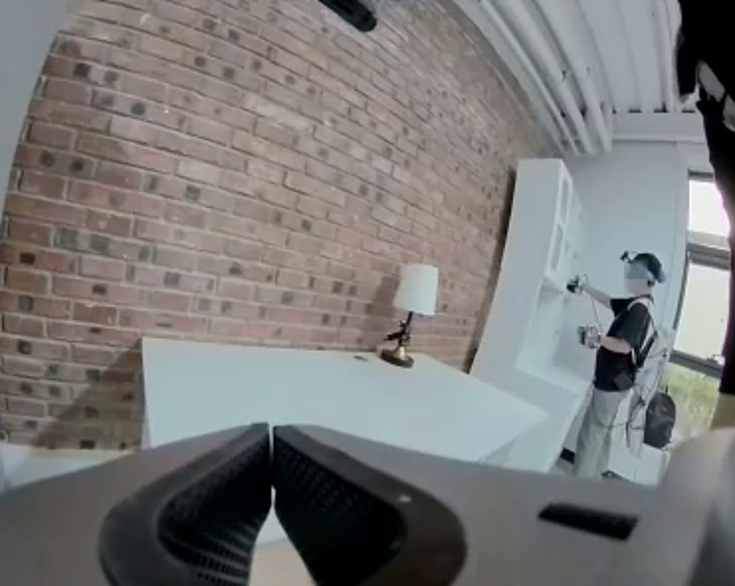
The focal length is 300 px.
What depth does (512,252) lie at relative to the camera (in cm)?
175.4

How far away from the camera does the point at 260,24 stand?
0.648 m

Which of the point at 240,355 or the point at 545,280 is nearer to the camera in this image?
the point at 240,355

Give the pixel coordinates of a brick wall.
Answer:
[232,175]

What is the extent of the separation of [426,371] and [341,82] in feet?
3.605

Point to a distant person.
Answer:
(627, 357)

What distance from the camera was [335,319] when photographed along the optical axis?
1.086 metres

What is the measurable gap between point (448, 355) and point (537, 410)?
2.346 feet

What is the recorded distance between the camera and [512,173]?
74.23 inches

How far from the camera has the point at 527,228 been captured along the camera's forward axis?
1705mm

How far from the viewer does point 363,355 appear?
116.4cm

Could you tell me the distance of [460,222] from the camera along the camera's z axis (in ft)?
5.032

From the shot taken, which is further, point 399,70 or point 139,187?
point 399,70

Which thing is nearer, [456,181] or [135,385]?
[135,385]

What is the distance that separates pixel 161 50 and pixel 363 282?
0.984 meters

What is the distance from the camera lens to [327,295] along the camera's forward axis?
40.81 inches

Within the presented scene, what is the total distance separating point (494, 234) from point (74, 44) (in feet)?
6.768

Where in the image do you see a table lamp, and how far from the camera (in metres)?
[415, 301], 1.140 metres

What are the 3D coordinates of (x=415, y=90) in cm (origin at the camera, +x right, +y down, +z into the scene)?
(24.1, -83.1, 113.5)

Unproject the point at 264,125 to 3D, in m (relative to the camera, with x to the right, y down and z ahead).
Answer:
(-0.268, -0.481, 0.739)
